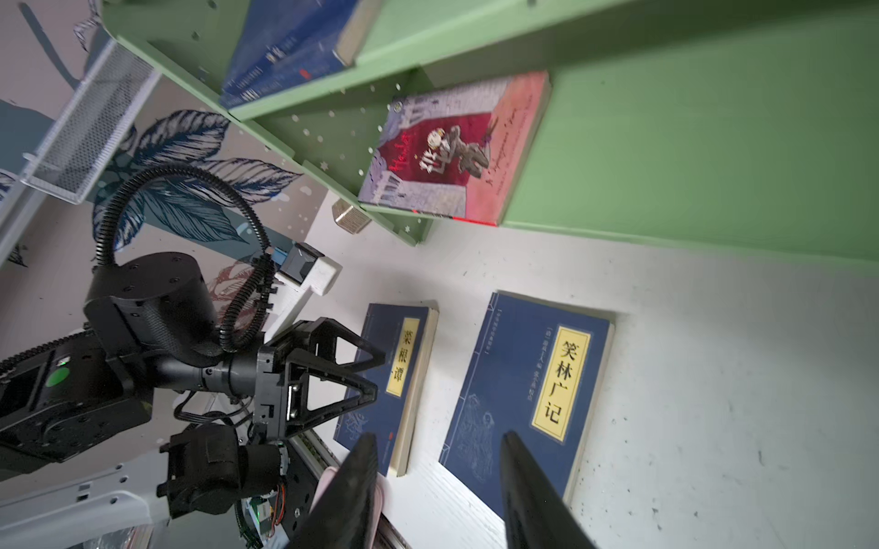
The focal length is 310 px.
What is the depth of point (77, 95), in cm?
44.4
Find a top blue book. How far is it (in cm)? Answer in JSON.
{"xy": [282, 21], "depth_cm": 17.0}
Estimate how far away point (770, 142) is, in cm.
16.9
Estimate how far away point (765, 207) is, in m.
0.161
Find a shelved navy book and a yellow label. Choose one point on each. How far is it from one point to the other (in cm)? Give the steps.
Shelved navy book: pixel (532, 382), depth ≈ 30.3 cm
Yellow label: pixel (566, 363), depth ≈ 29.0 cm
Difference across the image ≈ 3.5 cm
Depth difference = 30.3 - 29.0 = 1.3 cm
Distance = √(difference across the image² + depth difference²) = √(3.5² + 1.3²) = 3.7 cm
